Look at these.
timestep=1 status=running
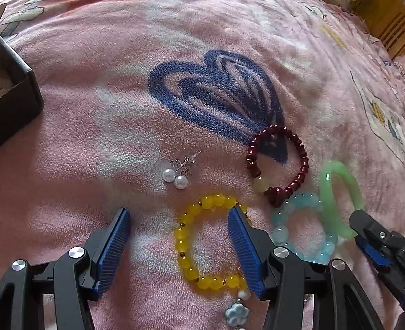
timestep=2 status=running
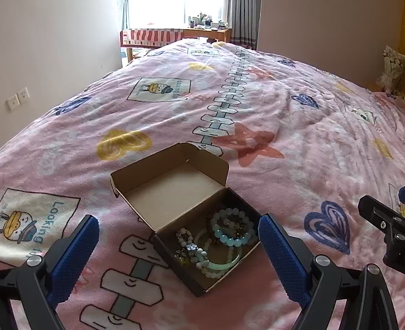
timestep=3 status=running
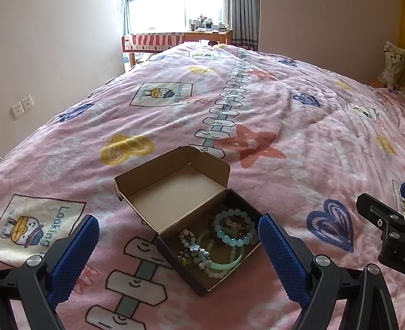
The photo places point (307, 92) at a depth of seven hundred eighty-six millimetres.
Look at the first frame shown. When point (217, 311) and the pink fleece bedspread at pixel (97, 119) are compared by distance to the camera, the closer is point (217, 311).
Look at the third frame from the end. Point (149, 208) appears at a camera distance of one hundred fourteen millimetres.
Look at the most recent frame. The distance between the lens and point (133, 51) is one thousand nine hundred fifty-five millimetres.
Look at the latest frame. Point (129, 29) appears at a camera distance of two thousand four hundred fourteen millimetres.
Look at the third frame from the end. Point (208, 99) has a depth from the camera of one hundred fifty-six millimetres.
